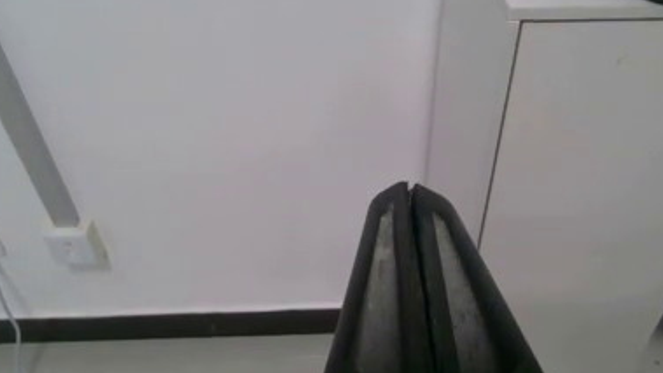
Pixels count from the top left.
(1) Tell me by how much the spot at pixel 30,361 is farther from the camera than the spot at pixel 572,240. In centimetres, please. Just the number.
Solution: 50.2
(2) Please tell me the depth of the spot at pixel 105,251 as seen from the camera. In centimetres, please. Just the number.
Solution: 98.2
(3) distance the spot at pixel 572,240 and the spot at pixel 41,182
In centimetres, please. Just the number.
Solution: 74.4
